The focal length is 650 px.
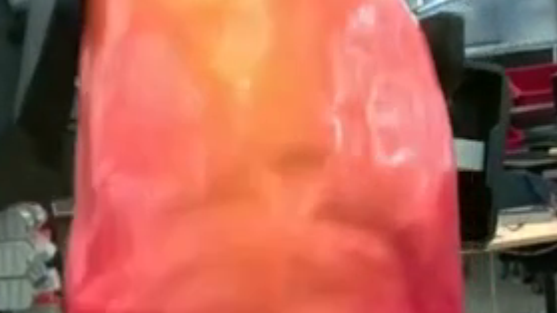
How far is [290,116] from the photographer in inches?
3.28

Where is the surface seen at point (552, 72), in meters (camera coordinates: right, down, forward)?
(1.949, -0.585, 5.088)

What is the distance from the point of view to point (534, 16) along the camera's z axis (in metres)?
5.561

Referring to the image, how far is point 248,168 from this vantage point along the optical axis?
8.1 cm

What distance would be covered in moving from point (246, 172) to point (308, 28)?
21 mm

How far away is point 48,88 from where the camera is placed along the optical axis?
11.4 centimetres

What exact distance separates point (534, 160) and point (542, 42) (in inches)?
57.54

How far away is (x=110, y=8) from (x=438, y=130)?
0.163 feet

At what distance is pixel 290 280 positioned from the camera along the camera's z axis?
0.261ft

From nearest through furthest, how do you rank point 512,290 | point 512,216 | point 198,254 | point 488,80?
point 198,254
point 488,80
point 512,216
point 512,290

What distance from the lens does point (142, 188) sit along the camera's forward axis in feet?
0.271

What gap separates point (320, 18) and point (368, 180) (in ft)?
0.074

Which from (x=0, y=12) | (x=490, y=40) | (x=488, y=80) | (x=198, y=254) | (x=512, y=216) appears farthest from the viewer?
(x=490, y=40)

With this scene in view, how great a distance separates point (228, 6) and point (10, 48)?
0.094 metres

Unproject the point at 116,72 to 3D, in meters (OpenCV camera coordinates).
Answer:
(-0.022, -0.011, 0.088)

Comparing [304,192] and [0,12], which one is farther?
[0,12]

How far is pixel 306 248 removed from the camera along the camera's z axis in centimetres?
8.0

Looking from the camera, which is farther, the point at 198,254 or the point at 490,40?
the point at 490,40

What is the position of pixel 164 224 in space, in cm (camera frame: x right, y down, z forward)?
(-1.5, 0.9, 8.1)

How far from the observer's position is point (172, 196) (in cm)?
8.1

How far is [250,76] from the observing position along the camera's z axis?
0.084 m

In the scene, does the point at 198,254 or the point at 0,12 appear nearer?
the point at 198,254

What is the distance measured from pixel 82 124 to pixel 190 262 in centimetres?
2.8
